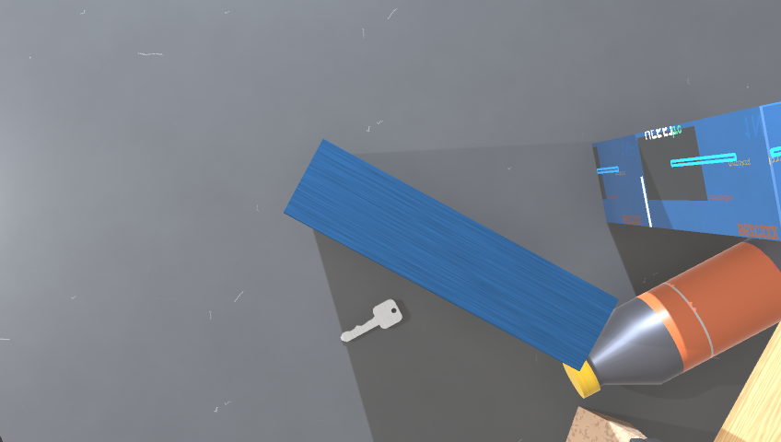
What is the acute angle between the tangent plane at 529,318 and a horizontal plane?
0°
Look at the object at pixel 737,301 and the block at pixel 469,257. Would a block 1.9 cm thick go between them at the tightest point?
yep
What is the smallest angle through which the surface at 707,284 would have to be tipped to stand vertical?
41°
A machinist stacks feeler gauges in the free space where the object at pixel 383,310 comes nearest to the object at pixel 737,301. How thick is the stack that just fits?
12.2 cm
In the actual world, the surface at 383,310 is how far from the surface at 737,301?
24.8 cm
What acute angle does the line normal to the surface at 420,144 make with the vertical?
0°
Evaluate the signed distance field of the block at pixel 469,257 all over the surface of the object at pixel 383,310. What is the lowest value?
3.0 cm
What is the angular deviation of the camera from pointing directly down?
3°
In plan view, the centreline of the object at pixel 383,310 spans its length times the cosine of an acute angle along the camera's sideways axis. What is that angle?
28°
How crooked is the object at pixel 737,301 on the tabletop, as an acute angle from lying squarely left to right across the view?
27°
